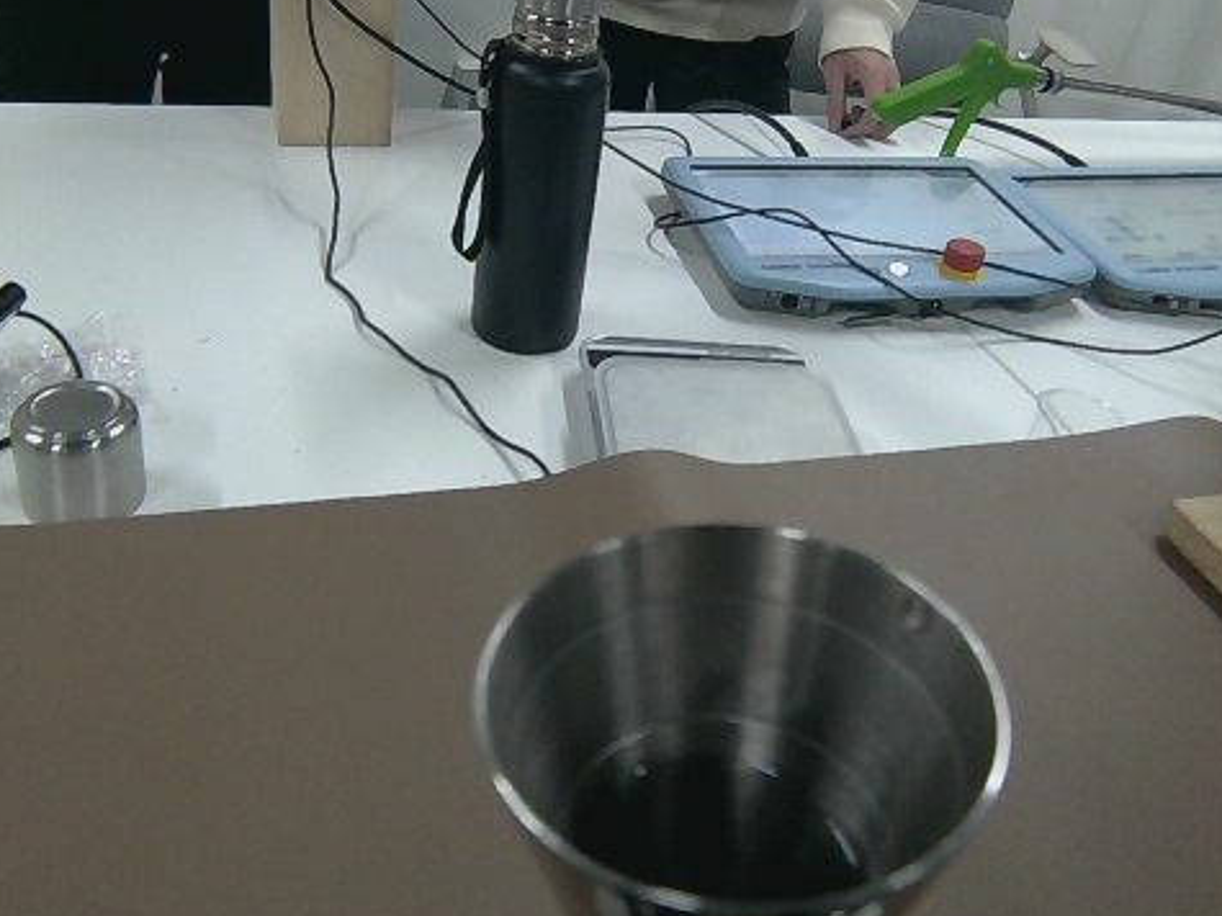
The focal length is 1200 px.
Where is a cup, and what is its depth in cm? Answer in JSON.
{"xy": [747, 732], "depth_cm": 19.6}
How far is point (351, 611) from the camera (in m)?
0.41
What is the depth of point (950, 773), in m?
0.17
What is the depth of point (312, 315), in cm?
77.7
